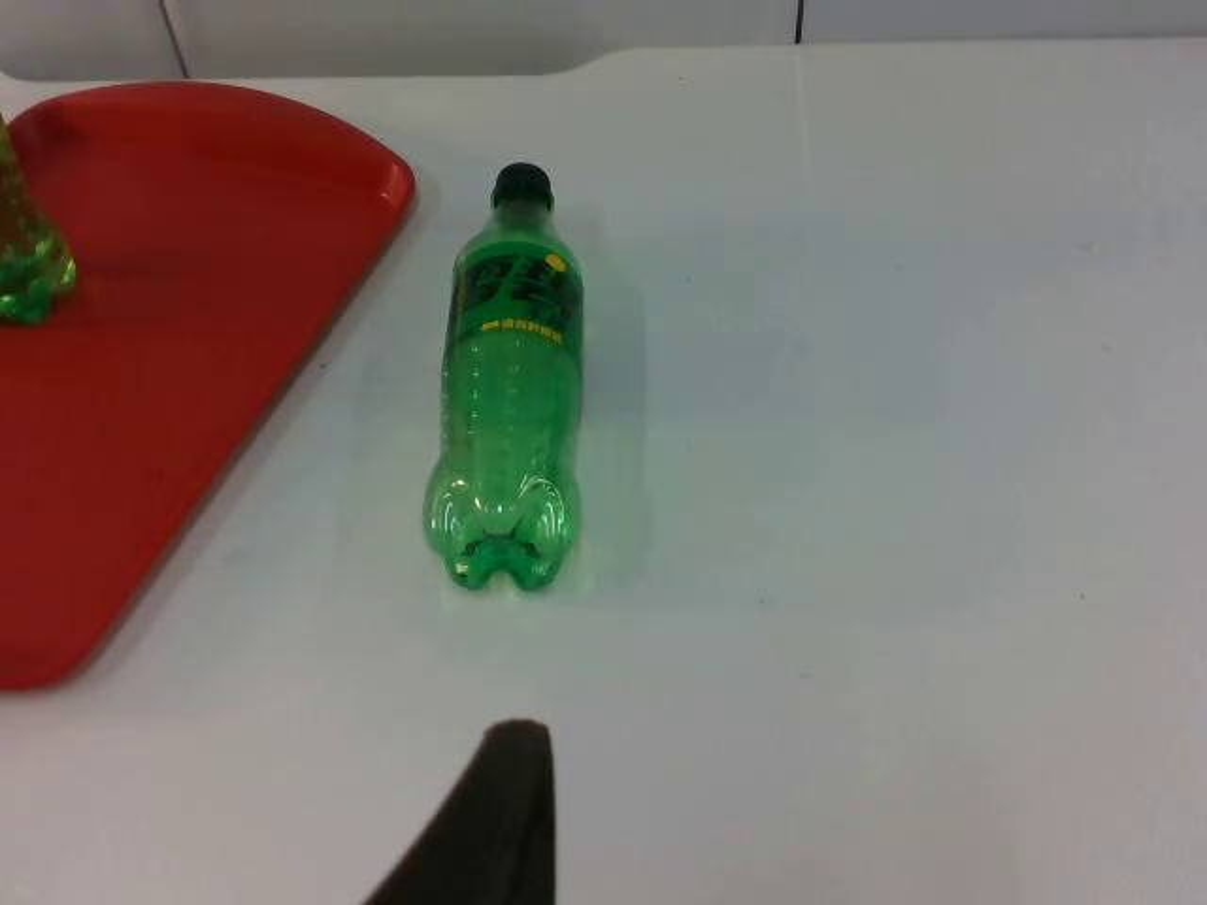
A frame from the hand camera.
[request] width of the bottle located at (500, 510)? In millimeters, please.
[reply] Maybe 59 millimeters.
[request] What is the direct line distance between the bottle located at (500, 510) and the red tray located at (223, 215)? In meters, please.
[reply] They're about 0.300 meters apart.
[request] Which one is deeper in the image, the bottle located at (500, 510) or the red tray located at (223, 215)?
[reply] The more distant is the red tray.
